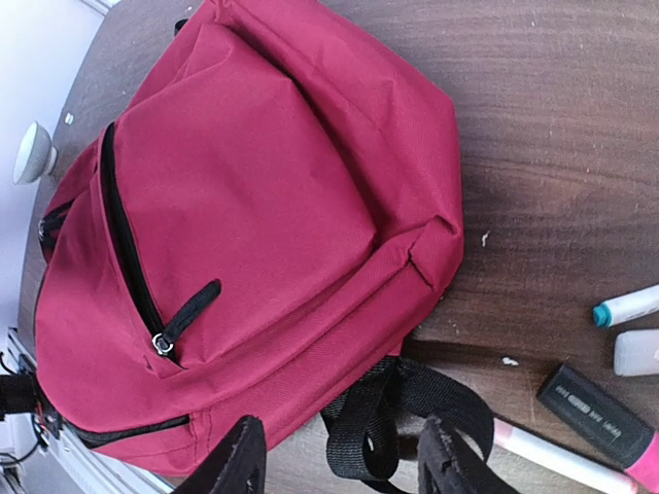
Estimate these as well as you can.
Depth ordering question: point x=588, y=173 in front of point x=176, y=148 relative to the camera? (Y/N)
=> Y
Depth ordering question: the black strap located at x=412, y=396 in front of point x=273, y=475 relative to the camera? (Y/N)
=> Y
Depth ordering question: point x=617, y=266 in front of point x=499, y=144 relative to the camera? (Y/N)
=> Y
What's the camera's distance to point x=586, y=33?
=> 16.7 centimetres
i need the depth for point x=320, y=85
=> 18.6 centimetres
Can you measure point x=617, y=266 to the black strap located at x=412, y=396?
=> 13.2 centimetres
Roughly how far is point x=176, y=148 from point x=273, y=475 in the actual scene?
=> 23.3 centimetres
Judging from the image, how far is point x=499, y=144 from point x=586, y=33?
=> 11.8 centimetres
